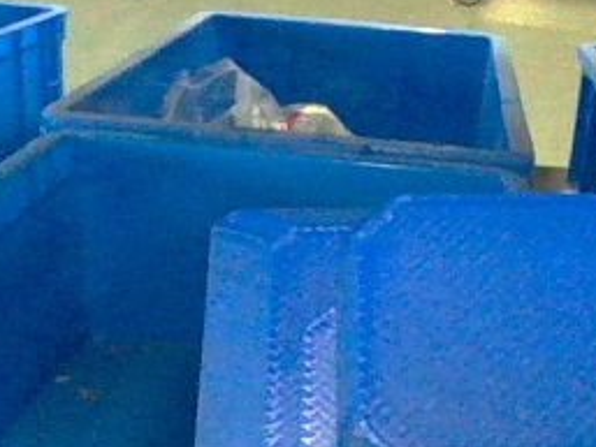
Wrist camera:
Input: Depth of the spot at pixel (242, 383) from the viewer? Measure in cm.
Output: 7.3 cm.
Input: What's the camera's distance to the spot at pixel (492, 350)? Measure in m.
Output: 0.067 m.
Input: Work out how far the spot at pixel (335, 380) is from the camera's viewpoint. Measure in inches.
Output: 2.7 in.
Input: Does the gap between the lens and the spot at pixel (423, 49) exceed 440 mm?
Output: Yes.
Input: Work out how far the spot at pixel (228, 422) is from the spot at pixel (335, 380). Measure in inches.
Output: 0.4 in.
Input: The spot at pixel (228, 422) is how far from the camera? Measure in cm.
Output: 7.2 cm.
